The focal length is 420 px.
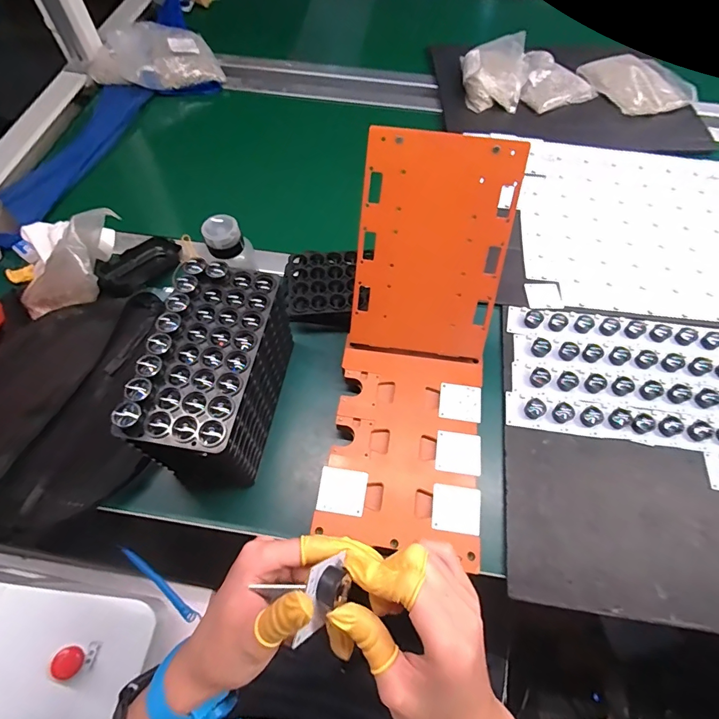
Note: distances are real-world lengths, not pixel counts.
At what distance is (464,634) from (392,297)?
338 mm

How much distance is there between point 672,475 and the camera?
0.479 meters

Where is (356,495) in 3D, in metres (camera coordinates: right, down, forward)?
(-0.004, 0.142, 0.436)

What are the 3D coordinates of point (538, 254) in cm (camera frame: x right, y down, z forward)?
(26.9, -15.8, 62.7)

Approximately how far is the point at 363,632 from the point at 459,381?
302mm

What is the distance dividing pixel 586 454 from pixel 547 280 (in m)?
0.257

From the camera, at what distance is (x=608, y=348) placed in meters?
0.545

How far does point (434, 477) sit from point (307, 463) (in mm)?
149

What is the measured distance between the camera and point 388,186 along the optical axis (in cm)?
43.7

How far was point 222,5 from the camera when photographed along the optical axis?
1.003 metres

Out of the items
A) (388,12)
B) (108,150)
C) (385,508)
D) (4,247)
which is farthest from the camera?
(388,12)

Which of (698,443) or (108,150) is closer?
(698,443)

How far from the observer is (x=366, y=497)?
0.436m

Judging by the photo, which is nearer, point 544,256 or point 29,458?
point 29,458

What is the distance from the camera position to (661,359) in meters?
0.540

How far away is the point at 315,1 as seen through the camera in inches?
39.44

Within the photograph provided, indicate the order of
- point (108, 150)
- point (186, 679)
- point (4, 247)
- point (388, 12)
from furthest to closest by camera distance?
1. point (388, 12)
2. point (108, 150)
3. point (4, 247)
4. point (186, 679)

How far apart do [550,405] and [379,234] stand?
293mm

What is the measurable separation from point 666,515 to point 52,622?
0.679 metres

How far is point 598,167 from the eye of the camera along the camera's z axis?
71.0 cm

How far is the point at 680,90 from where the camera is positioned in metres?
0.796

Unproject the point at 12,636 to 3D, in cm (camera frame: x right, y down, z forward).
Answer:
(-35.8, 28.6, 43.0)
